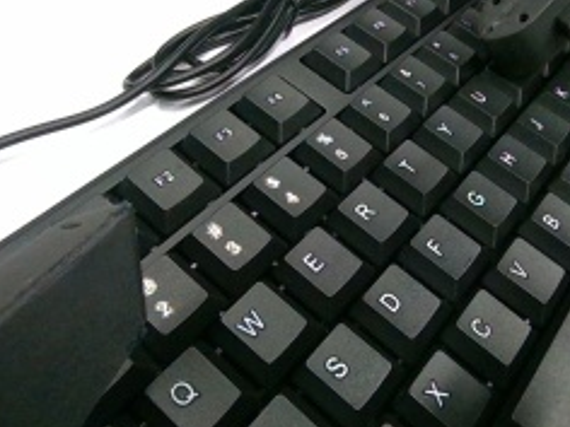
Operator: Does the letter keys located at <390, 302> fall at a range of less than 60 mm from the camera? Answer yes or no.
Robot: no
